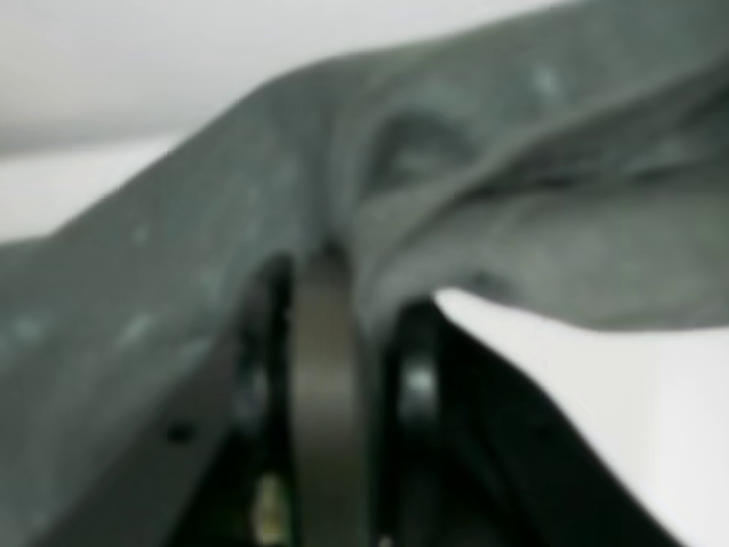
The spot at column 329, row 531 or the spot at column 114, row 23: which one is farther away from the camera?

The spot at column 114, row 23.

How far away does the spot at column 157, row 36 sit from the point where this was shot (inches)? Say it as you would aloud.

Twenty-four inches.

Report the depth value at the spot at column 39, row 70. Use inches. Say it as you would aloud.

Twenty-six inches.

How far is the spot at column 486, row 514 from me, looking through this camera (inches)? Say it as you would aloud.

Three inches.

From this vantage point, how far off is the spot at column 510, row 440 (inches)? Say it as you would aloud.

Three inches.

how far away is the spot at column 118, row 130 from the camera in this shot
Use inches. Say it as you would aloud.

Twenty-seven inches.

Measure the straight-line distance from the spot at column 114, row 23 to the spot at column 510, row 440. Use inches. Say it as you would aloud.

Twenty-three inches.

